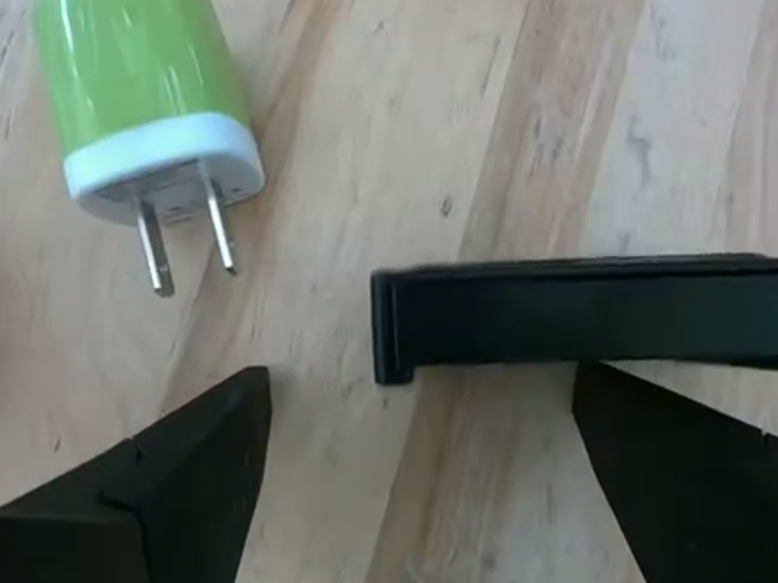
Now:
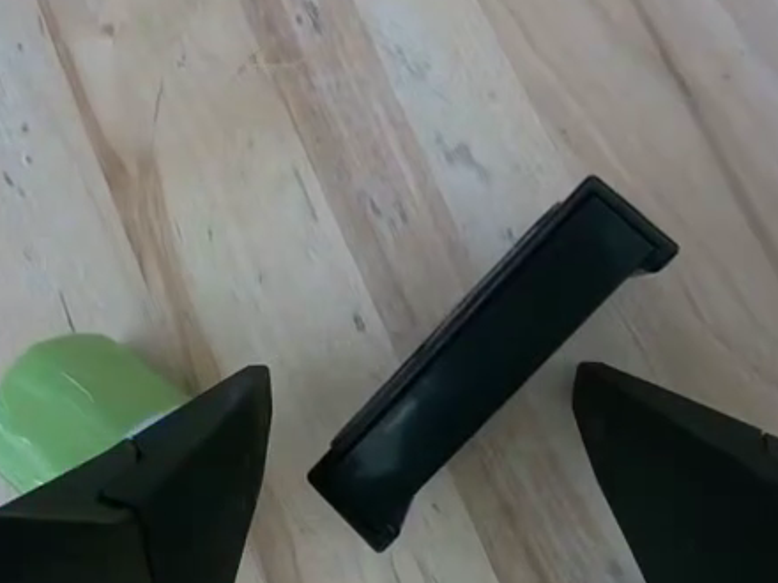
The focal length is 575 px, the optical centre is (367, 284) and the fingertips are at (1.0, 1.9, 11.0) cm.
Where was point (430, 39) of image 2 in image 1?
[692, 36]
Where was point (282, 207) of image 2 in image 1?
[460, 57]
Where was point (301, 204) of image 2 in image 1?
[479, 70]
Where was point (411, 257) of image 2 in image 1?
[535, 190]
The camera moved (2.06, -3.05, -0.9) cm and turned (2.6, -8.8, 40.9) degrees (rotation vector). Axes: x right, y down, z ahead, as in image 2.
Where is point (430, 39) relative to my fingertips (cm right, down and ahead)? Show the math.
Match in image 1: (692, 36)
Lens distortion: small
Corrected for the turn = (692, 36) rotated by (-2.6, 8.8, -40.9) degrees = (545, -141)
Parallax in y = -141 − 39 = -180 px
Pixels from centre = -141 − 284 = -425 px
Depth = (focal length × move down − pixels from centre × move ahead) / parallax = (575 × (-3.05) − (-425) × (-0.9)) / (-180) = (-1753.75 − 382.5) / (-180) = -2136.25 / (-180) = 11.9 cm
Right of the camera = (x − centre x) × depth / focal length = (430 − 367) × 11.9 / 575 = 1.3 cm
Down from the camera = (y − centre y) × depth / focal length = (39 − 284) × 11.9 / 575 = -5.1 cm
Offset = (right, down, depth) − fingertips = (1.3, -5.1, 11.9) − (1.0, 1.9, 11.0) = (0.3, -7.0, 0.9) cm
Is that point where the fingertips would close? no
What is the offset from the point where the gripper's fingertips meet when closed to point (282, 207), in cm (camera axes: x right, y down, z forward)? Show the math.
Match in image 1: (460, 57)
Lens distortion: small
Corrected for the turn = (460, 57) rotated by (-2.6, 8.8, -40.9) degrees = (379, 46)
Parallax in y = 46 − 207 = -161 px
Pixels from centre = 46 − 284 = -238 px
Depth = (focal length × move down − pixels from centre × move ahead) / parallax = (575 × (-3.05) − (-238) × (-0.9)) / (-161) = (-1753.75 − 214.2) / (-161) = -1967.95 / (-161) = 12.2 cm
Right of the camera = (x − centre x) × depth / focal length = (282 − 367) × 12.2 / 575 = -1.8 cm
Down from the camera = (y − centre y) × depth / focal length = (207 − 284) × 12.2 / 575 = -1.6 cm
Offset = (right, down, depth) − fingertips = (-1.8, -1.6, 12.2) − (1.0, 1.9, 11.0) = (-2.8, -3.5, 1.2) cm
Is that point where the fingertips would close? no
